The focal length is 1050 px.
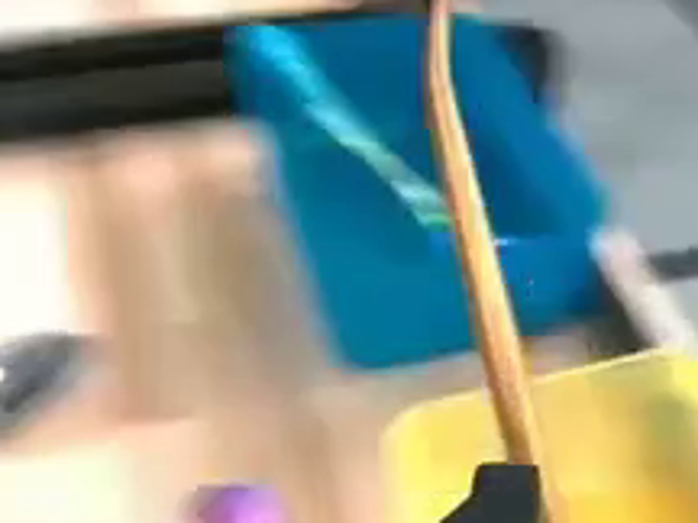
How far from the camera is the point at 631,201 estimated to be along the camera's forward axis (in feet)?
6.242

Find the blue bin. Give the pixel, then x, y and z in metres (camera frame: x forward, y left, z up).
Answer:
(412, 188), at (0.531, -0.033, 0.036)

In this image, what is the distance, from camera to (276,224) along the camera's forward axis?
535mm

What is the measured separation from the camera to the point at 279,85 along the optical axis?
524 millimetres

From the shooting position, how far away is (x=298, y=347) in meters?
0.472

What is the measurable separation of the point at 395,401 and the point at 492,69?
19.5 cm

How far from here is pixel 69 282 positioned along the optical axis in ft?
1.661

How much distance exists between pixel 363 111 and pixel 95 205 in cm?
14.4

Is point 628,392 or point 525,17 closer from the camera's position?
point 628,392

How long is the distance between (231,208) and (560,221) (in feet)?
0.540

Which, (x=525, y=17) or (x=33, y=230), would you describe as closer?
(x=33, y=230)

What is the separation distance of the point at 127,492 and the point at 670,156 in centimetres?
176.8

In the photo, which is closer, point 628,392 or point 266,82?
point 628,392

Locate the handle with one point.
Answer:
(473, 253)

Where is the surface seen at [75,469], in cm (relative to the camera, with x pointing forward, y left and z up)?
(42.6, 10.1, -8.0)

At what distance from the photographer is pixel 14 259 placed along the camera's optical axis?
1.698ft

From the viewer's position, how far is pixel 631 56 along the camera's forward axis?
7.511ft

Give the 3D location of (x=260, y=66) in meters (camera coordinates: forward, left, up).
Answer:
(0.526, 0.038, 0.092)

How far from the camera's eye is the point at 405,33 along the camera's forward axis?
0.564 metres
